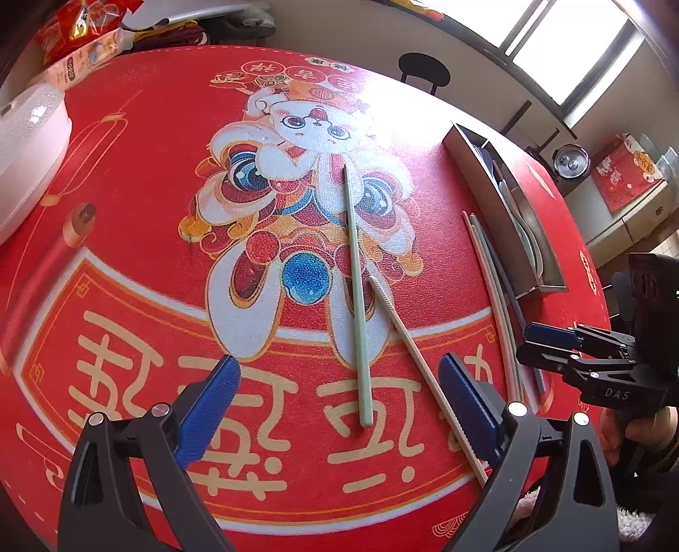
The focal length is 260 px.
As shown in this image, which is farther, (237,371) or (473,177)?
(473,177)

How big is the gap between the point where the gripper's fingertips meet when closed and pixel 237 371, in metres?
0.051

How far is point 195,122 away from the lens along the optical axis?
21.5cm

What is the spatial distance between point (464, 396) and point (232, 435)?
0.124 metres

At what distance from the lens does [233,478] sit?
111mm

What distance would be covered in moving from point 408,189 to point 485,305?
0.144m

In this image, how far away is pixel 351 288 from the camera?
18.7 cm

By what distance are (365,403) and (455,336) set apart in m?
0.099

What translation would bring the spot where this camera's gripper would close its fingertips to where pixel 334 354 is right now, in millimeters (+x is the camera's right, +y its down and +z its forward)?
(-2, 11, 33)

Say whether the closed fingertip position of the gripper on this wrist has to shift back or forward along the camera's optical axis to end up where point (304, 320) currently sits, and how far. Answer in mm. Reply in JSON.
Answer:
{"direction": "forward", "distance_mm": 36}

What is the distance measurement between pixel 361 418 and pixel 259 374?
6.8 cm

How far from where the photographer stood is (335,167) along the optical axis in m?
0.238

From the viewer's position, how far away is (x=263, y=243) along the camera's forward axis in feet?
0.593

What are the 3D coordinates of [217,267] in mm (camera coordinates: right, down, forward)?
(-80, -10, 163)

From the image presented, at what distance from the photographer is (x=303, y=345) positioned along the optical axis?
16.0 centimetres

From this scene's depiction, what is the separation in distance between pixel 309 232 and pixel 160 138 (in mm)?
195

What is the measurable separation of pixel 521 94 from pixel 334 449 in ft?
5.564

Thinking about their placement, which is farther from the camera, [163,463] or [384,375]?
[384,375]

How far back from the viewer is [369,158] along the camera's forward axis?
26.2cm

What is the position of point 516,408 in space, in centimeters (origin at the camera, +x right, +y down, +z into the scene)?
(6.0, 4.2, 6.5)

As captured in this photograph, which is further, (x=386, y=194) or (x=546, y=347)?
(x=386, y=194)

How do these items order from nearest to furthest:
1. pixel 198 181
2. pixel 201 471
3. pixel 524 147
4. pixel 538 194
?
pixel 201 471, pixel 198 181, pixel 538 194, pixel 524 147

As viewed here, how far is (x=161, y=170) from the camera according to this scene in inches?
7.03

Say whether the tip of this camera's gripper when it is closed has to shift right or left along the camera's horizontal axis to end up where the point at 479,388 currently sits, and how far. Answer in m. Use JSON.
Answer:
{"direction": "right", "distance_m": 0.054}

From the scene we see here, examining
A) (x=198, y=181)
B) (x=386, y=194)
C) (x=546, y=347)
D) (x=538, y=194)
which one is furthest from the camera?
(x=538, y=194)

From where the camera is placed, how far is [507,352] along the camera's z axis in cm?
20.2

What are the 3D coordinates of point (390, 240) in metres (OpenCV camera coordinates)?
(0.045, -0.036, 0.218)
